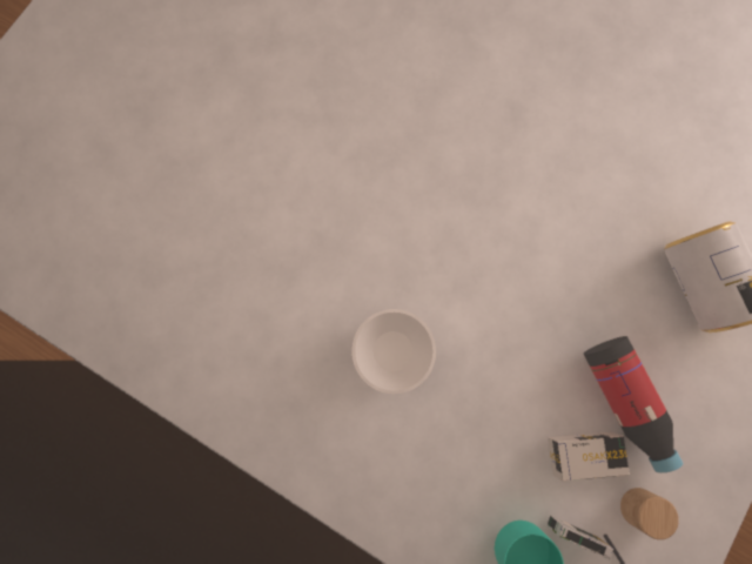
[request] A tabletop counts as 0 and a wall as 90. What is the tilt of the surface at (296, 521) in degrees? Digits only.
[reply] 90
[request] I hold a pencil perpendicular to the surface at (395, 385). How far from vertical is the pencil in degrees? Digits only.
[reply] 57
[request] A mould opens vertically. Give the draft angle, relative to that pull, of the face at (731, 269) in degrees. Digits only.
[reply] 76
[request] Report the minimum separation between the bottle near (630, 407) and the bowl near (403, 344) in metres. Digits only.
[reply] 0.17
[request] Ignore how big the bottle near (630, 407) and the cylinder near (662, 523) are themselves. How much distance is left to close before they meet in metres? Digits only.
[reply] 0.02
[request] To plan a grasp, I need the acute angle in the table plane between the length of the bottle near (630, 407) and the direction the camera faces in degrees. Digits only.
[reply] 24
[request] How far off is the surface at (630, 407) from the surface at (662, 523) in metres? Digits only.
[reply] 0.12
